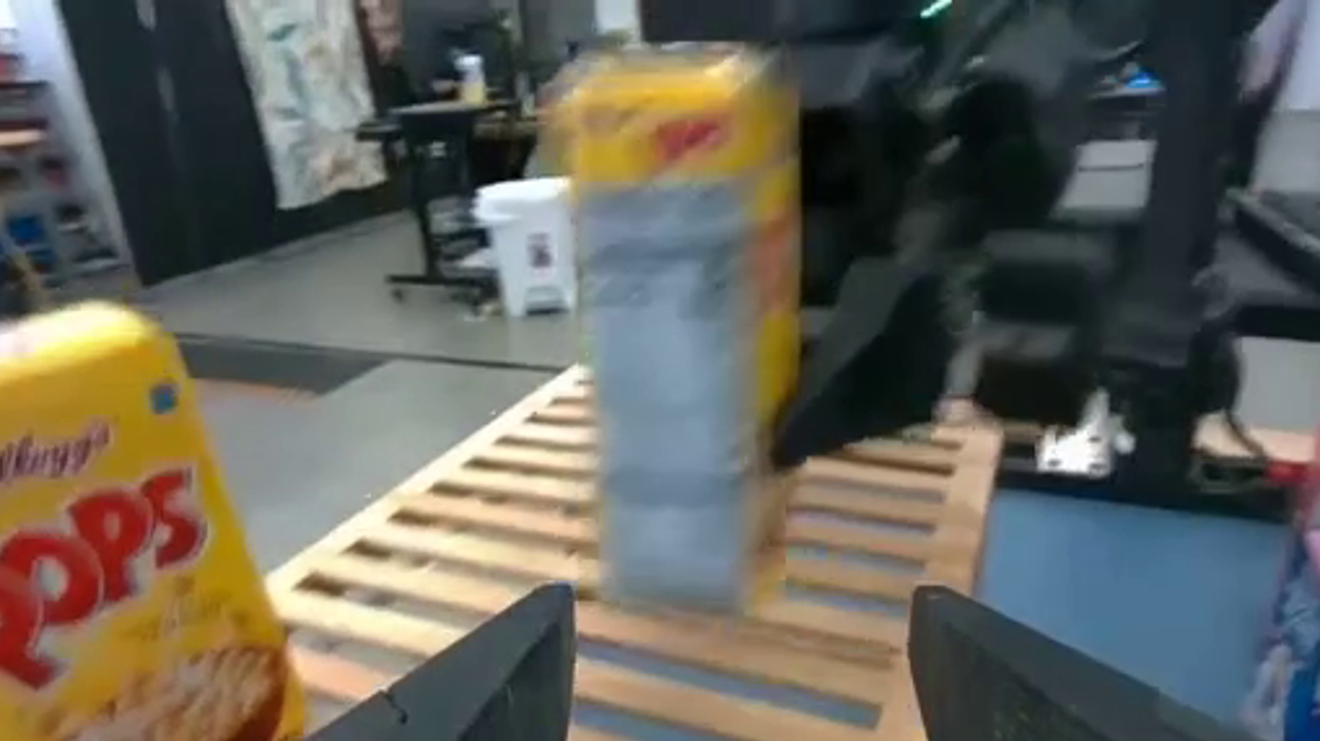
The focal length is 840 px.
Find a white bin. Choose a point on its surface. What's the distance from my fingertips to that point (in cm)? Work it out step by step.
Where the fingertips would meet: at (746, 621), depth ≈ 11.0 cm
White bin: at (519, 211), depth ≈ 381.4 cm
Forward = object depth − fingertip depth = 381.4 − 11.0 = 370.4 cm
Right of the fingertips ≈ -68.6 cm
Down from the fingertips ≈ -121.6 cm
Total distance = √(forward² + right² + down²) = √(370.4² + (-68.6)² + (-121.6)²) = 395.8 cm
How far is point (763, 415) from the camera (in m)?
0.200
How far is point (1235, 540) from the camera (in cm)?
59.8
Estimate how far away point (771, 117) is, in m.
0.177
